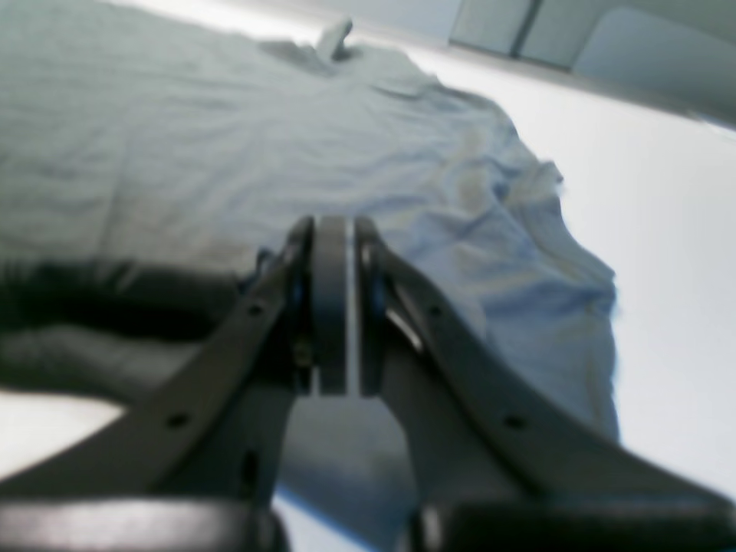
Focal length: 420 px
Prompt: Say the depth of the spot at pixel (418, 352).
Response: 3.0 inches.

Prompt: What's the distance from my viewpoint to the spot at pixel (335, 128)?
Response: 13.8 inches.

Prompt: I'm checking: the spot at pixel (435, 242) further than 7 inches from the camera?
Response: Yes.

Prompt: Need depth of the spot at pixel (206, 106) from the camera.
Response: 12.9 inches.

